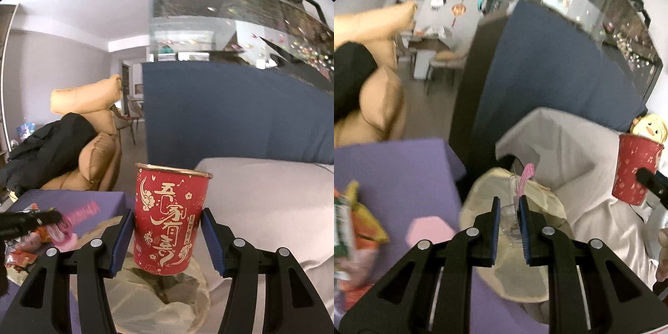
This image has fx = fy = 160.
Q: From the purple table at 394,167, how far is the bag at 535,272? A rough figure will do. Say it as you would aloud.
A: Three hundred twenty millimetres.
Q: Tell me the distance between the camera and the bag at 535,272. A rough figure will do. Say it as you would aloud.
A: Two hundred four millimetres.
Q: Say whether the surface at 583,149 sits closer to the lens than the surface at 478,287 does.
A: No.
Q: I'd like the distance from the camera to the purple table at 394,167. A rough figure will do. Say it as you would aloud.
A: Two hundred sixty-five millimetres.
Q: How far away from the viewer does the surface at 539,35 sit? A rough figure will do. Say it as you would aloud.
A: Two hundred sixty-nine millimetres.
